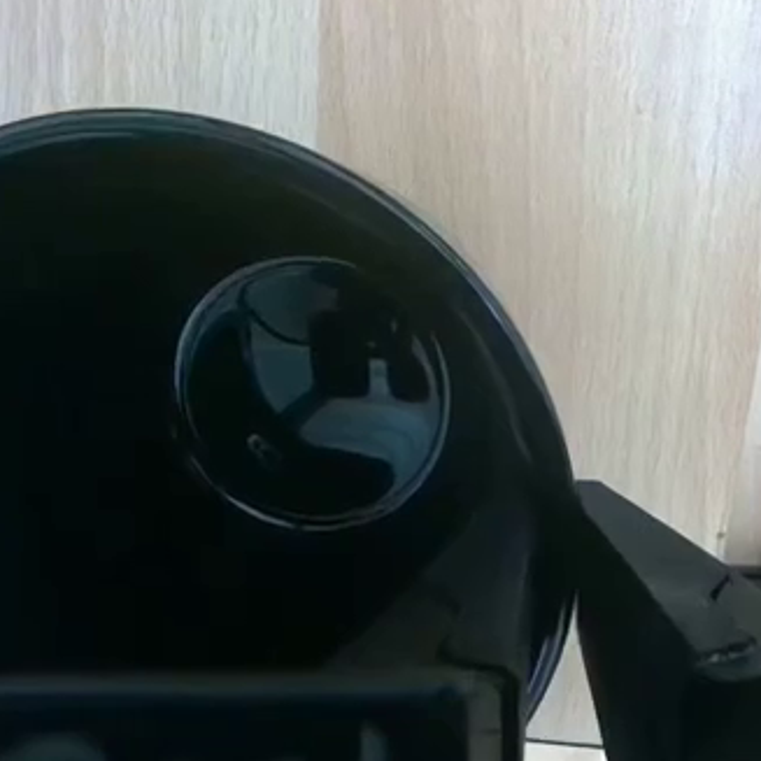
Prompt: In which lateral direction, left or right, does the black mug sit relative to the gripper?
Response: left

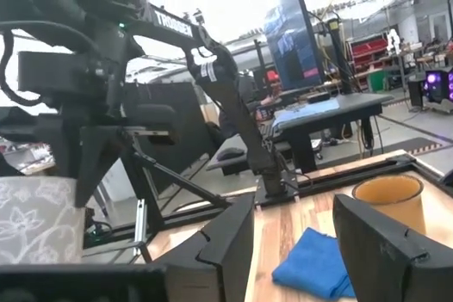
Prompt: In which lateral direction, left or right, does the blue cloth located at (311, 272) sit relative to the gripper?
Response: right

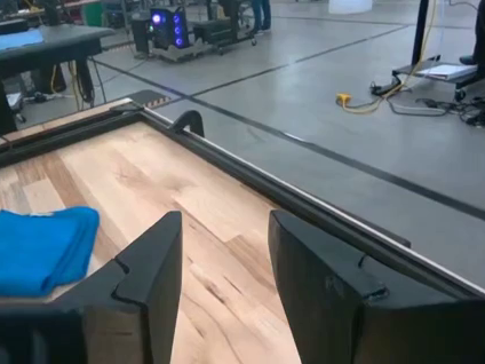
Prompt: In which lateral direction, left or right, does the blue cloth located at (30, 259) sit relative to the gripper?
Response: left

